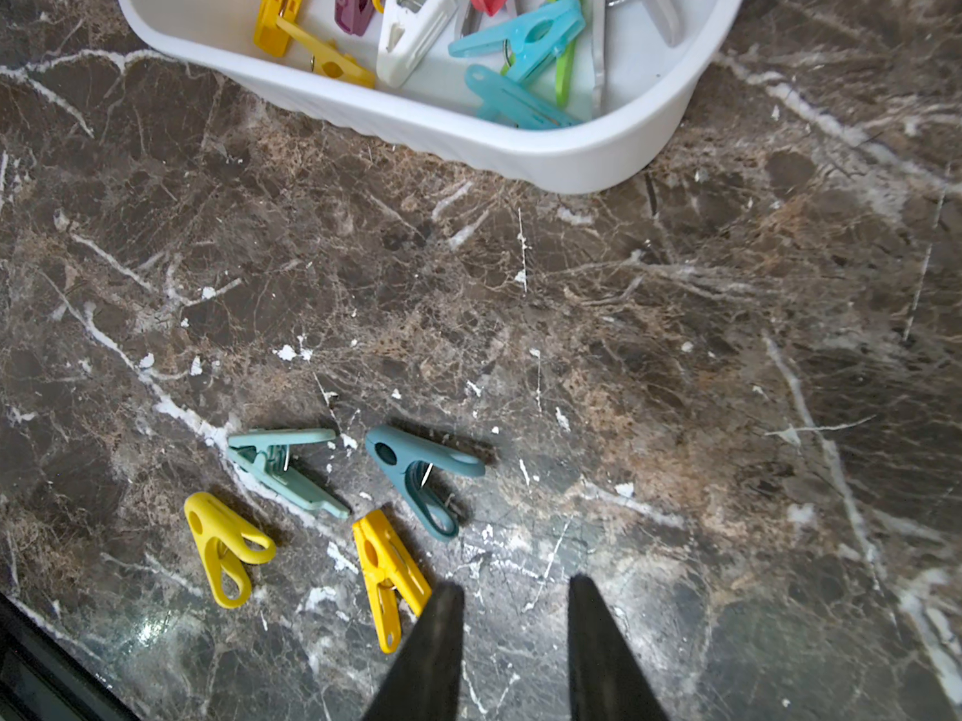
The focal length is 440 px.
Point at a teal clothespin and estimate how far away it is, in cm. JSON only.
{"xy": [258, 451], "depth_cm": 21.1}
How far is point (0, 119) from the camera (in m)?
0.30
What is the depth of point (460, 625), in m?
0.09
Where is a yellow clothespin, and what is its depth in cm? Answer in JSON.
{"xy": [392, 572], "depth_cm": 18.9}
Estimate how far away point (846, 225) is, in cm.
15.6
